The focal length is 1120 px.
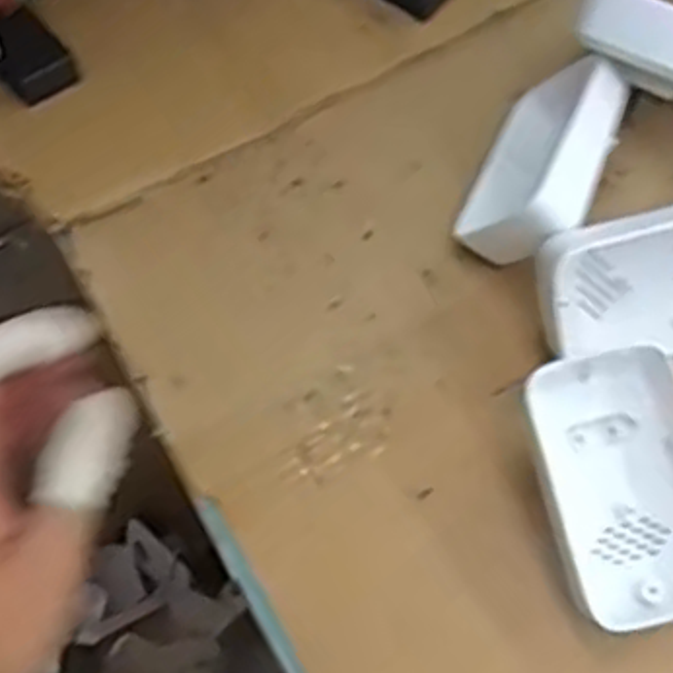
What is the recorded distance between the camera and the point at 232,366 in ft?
1.527

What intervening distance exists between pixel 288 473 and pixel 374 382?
52 millimetres

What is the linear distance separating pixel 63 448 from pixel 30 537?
3.3 centimetres

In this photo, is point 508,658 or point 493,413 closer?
point 508,658

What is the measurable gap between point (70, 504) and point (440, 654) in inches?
5.66

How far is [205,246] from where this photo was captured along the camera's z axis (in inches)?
19.48

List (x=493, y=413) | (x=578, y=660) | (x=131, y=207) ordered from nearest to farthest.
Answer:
(x=578, y=660), (x=493, y=413), (x=131, y=207)

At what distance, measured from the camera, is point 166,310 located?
1.570 ft

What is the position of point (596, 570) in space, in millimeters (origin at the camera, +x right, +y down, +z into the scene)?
(95, 86, 409)

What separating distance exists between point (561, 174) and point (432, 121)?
9.7 centimetres

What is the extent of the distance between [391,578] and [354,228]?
0.156 m

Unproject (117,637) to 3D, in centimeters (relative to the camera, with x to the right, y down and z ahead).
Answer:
(-18.8, 25.9, 99.2)

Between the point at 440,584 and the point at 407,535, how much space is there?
2.2 centimetres

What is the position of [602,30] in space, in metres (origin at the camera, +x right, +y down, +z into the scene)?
(0.111, -0.128, 0.458)

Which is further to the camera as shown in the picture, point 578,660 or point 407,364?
point 407,364

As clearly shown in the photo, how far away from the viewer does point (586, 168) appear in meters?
0.450

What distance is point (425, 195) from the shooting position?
1.649 ft

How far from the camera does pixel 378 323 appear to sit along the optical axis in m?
0.473

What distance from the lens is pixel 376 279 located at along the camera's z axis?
48.3 centimetres

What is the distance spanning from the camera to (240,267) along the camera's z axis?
0.489 meters

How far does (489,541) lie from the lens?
42.5cm

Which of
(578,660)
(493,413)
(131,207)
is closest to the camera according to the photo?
(578,660)

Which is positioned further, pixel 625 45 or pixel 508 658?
pixel 625 45
